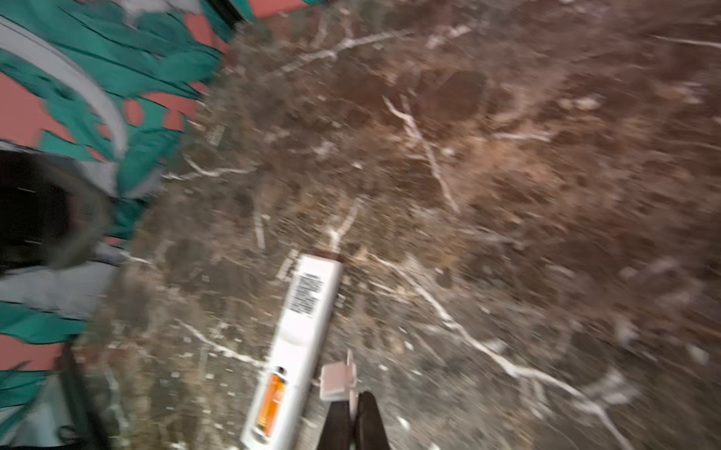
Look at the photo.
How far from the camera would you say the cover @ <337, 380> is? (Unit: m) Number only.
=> 0.088
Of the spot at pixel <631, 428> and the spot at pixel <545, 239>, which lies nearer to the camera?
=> spot at pixel <631, 428>
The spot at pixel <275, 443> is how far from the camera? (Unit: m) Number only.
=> 0.244
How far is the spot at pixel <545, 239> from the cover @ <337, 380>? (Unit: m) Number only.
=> 0.202
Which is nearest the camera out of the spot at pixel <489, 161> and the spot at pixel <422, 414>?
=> spot at pixel <422, 414>
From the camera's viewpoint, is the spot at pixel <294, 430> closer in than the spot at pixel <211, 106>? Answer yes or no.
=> yes
